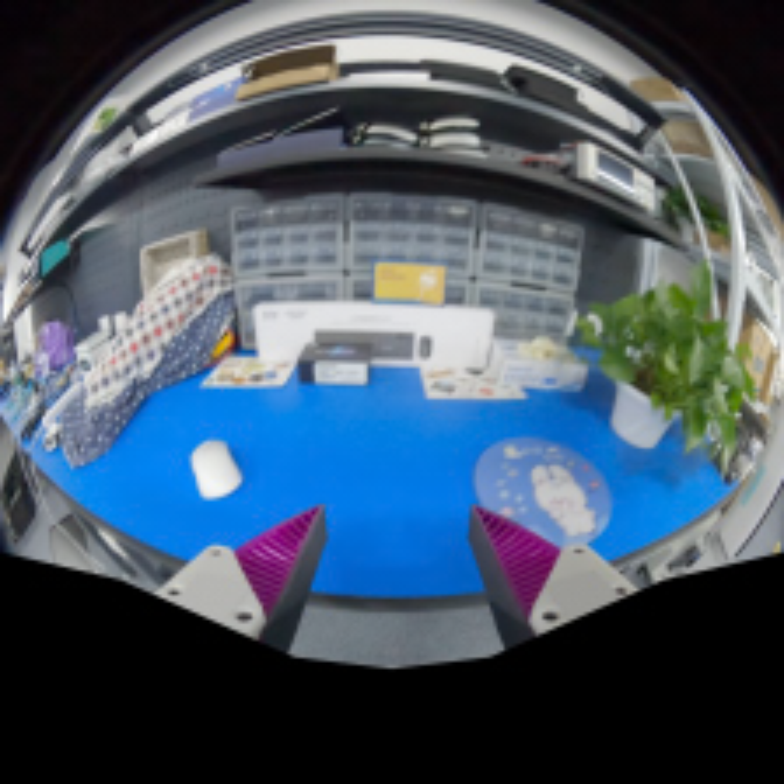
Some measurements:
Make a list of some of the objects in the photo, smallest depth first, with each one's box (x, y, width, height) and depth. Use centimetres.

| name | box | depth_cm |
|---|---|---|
| white computer mouse | [189, 441, 53, 59] | 34.0 |
| round mouse pad | [476, 438, 136, 108] | 35.9 |
| small black box | [298, 343, 73, 42] | 58.1 |
| polka dot cloth | [84, 256, 147, 154] | 58.9 |
| yellow card | [374, 262, 70, 42] | 59.2 |
| clear plastic box | [346, 192, 130, 84] | 59.2 |
| clear plastic box | [231, 196, 112, 80] | 60.2 |
| clear plastic box | [476, 203, 108, 87] | 60.2 |
| clear plastic box | [346, 273, 126, 31] | 66.0 |
| clear plastic box | [234, 276, 109, 74] | 66.5 |
| clear plastic box | [472, 280, 102, 60] | 68.7 |

